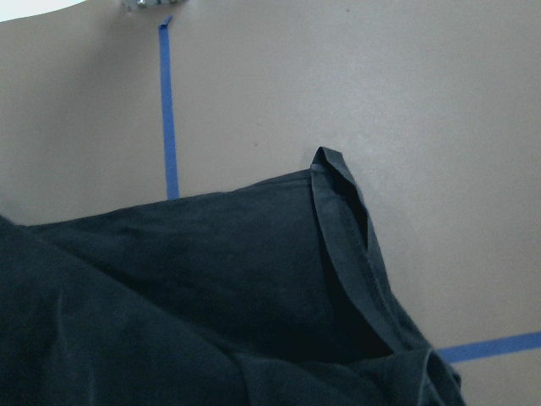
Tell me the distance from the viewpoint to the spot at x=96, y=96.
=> 14.1 in.
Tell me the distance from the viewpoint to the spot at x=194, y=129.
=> 13.3 in.
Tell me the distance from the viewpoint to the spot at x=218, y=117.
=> 13.4 in.
